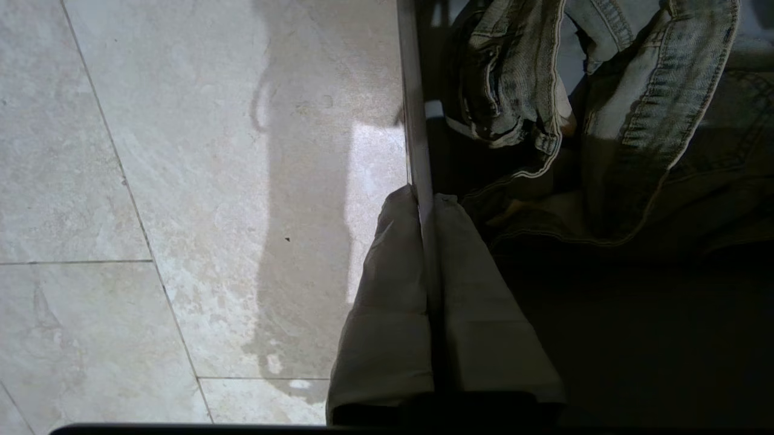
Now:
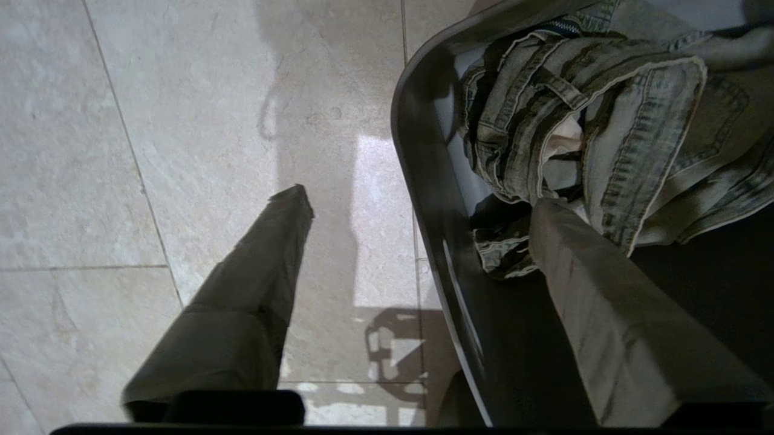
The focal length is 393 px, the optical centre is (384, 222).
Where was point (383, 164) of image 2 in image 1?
[378, 155]
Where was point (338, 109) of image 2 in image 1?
[330, 96]
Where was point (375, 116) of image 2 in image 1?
[369, 105]
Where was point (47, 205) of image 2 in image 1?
[23, 197]
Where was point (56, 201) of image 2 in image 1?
[33, 193]
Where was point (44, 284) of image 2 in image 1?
[24, 279]
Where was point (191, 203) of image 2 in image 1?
[176, 195]
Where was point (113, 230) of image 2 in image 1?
[94, 223]
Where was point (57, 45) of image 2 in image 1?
[25, 24]
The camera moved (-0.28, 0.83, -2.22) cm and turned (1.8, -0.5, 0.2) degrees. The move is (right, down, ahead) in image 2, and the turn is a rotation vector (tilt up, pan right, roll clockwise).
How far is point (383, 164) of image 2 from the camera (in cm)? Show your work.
Match in image 1: (378, 155)
Lens distortion: small
Without the rotation = (378, 155) rotated by (-1.8, 0.5, -0.2) degrees = (381, 168)
Disparity in y = 168 - 164 = 4 px, too small to triangulate
Depth by eye: about 46.2 cm
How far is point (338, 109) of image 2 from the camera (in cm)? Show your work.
Match in image 1: (330, 96)
Lens distortion: small
Without the rotation = (330, 96) rotated by (-1.8, 0.5, -0.2) degrees = (334, 110)
Disparity in x = 334 - 338 = -4 px, too small to triangulate
Depth by eye: about 44.3 cm
